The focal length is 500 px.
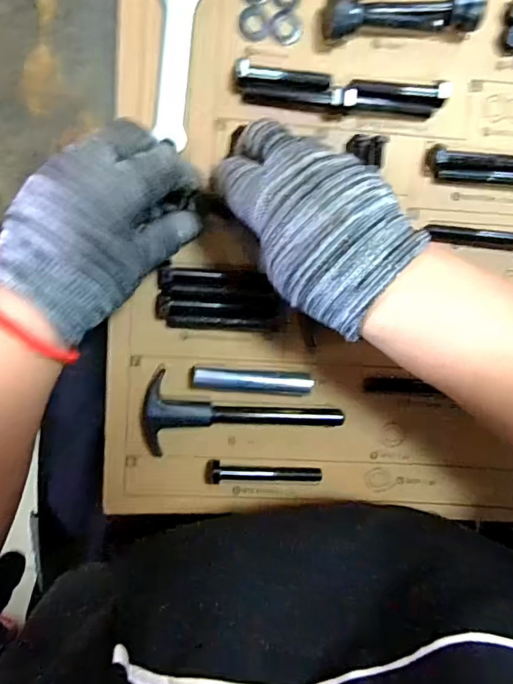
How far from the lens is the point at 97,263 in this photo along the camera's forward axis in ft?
0.807

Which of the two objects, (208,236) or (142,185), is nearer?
(142,185)

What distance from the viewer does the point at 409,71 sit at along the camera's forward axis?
320 mm

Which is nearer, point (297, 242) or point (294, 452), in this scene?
point (297, 242)

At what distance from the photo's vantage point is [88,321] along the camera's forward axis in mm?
261

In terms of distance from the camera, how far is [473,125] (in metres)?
0.327

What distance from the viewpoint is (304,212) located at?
0.233m

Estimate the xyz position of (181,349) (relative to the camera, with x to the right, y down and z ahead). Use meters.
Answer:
(-0.050, 0.004, 0.332)

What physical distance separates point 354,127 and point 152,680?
31.7 centimetres

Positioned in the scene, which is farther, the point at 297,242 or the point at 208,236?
the point at 208,236

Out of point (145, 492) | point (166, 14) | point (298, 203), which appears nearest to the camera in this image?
point (298, 203)

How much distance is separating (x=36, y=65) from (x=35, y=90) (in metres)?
0.016

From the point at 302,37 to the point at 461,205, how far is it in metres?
0.151

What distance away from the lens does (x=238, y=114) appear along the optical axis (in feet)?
1.019

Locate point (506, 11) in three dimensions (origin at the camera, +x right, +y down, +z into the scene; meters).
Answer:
(0.160, -0.213, 0.315)

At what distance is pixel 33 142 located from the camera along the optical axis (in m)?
0.303

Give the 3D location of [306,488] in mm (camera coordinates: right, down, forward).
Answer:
(34, 99, 348)

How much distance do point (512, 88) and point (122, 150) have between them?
10.18 inches

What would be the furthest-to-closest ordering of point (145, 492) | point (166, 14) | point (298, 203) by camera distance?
point (145, 492) → point (166, 14) → point (298, 203)

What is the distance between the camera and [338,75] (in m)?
0.314

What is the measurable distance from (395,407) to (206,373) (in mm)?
136

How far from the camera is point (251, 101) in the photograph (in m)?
0.310

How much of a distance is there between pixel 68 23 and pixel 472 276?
11.08 inches
